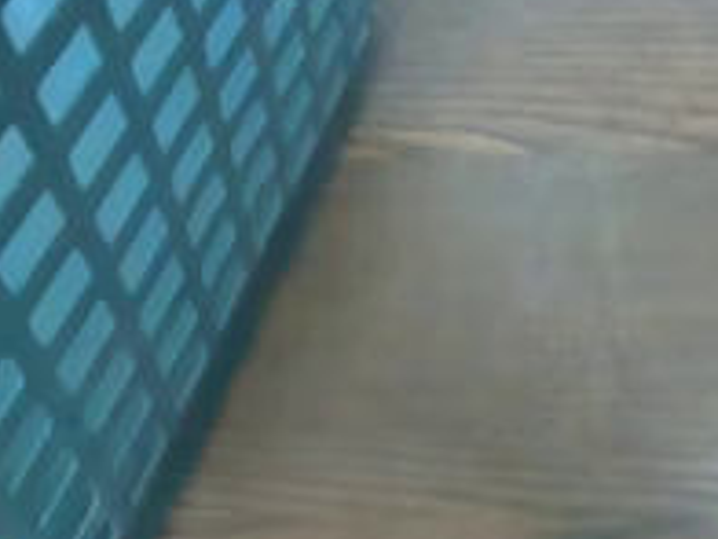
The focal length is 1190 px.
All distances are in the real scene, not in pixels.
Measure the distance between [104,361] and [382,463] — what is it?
0.401 feet

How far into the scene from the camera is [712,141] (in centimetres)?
51.1

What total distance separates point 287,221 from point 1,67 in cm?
20.9

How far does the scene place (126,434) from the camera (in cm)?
38.9

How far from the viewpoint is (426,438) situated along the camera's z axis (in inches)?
17.46

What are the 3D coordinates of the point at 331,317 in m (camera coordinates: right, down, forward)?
(-0.009, 0.020, 0.487)

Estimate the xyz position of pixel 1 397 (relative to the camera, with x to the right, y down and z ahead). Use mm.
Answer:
(-92, 34, 327)

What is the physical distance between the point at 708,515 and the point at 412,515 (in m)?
0.106

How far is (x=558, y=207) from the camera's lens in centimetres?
50.3

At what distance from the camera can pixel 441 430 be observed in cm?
44.4

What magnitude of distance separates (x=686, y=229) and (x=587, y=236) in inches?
1.62

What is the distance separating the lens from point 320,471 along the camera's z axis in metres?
0.443

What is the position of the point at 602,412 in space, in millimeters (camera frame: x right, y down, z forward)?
(92, 53, 436)

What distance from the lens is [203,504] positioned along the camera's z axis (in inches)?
17.43

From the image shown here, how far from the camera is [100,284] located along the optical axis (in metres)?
0.352

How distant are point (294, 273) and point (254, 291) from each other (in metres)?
0.034

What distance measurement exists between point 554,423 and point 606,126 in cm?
15.6

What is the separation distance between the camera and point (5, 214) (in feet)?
0.992
